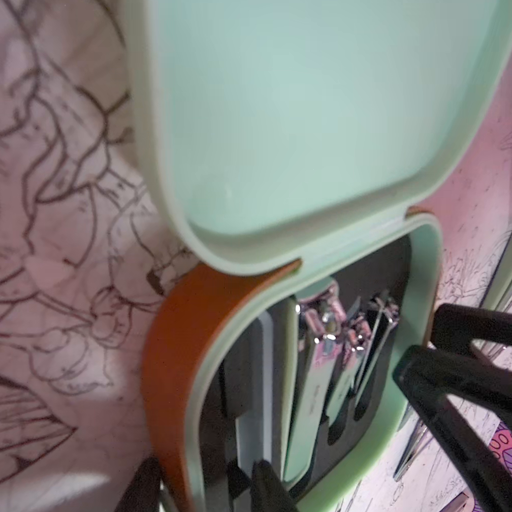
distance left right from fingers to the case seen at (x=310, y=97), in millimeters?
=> right: 17
